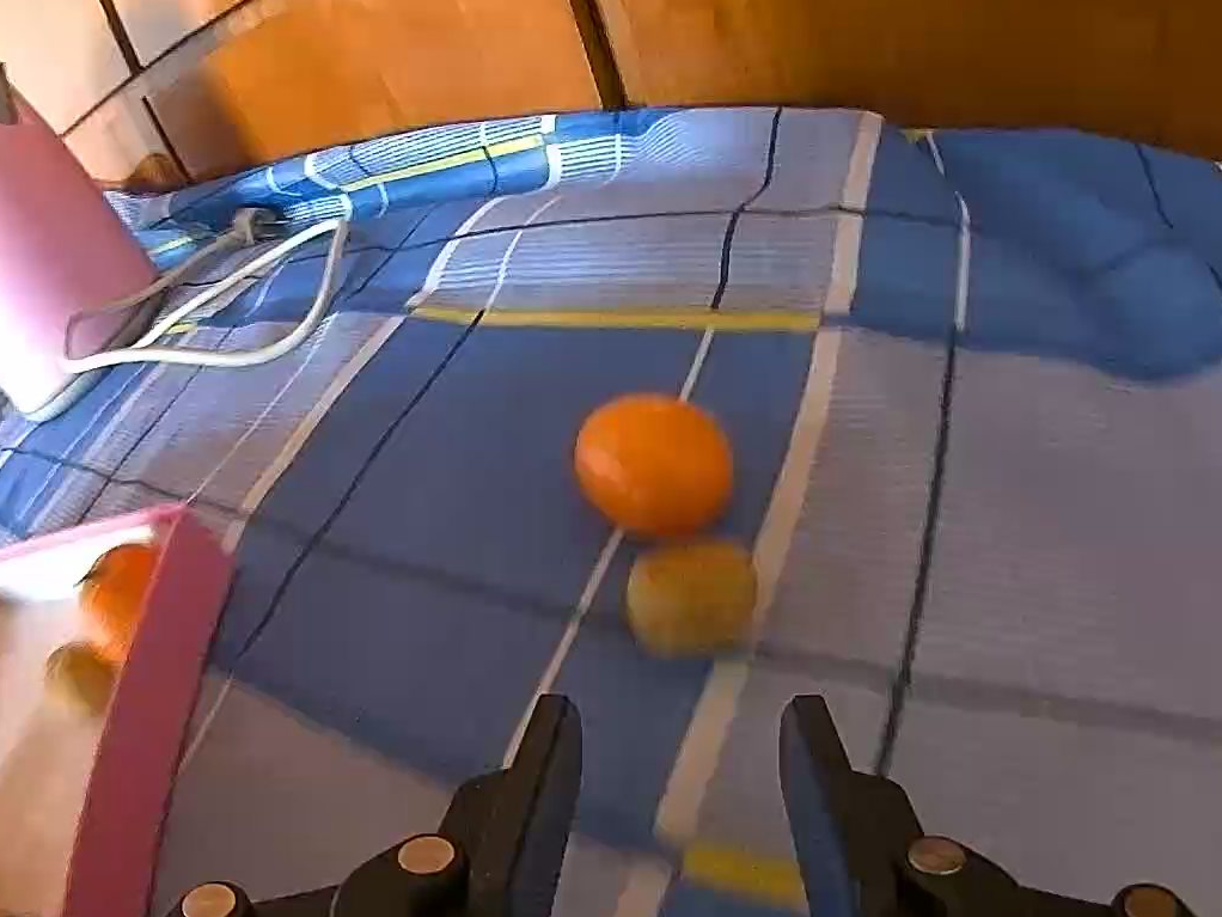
Am I right that the small yellowish fruit is wider than 1.8 inches? Return a boolean.
Answer: False
Judging from the image, how far is the loose orange at [652, 463] from the small yellowish fruit at [691, 595] (inches)?
Answer: The loose orange and the small yellowish fruit sit about 1.4 inches from each other.
